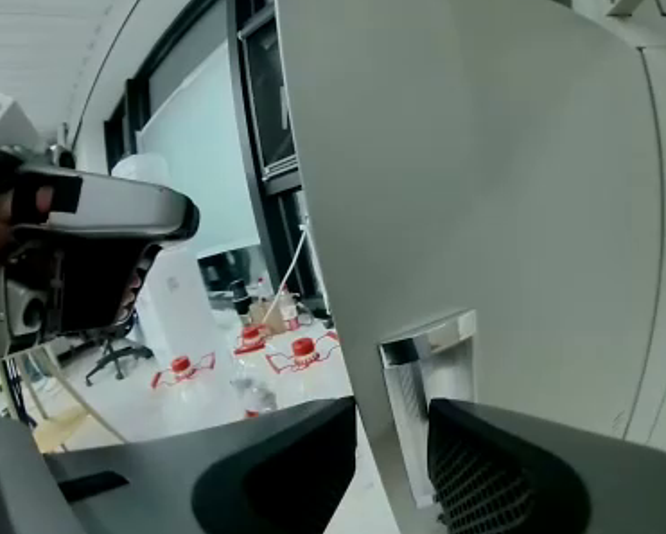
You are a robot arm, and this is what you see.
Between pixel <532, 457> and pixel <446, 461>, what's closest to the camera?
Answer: pixel <532, 457>
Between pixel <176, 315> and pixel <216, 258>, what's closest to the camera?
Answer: pixel <176, 315>
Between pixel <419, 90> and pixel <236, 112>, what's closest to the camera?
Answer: pixel <419, 90>
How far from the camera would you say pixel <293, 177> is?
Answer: 48.5 inches
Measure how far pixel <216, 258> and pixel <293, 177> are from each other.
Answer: 45.5 inches
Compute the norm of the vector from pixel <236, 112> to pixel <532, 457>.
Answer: 61.5 inches
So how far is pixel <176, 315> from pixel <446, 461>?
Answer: 53.3 inches
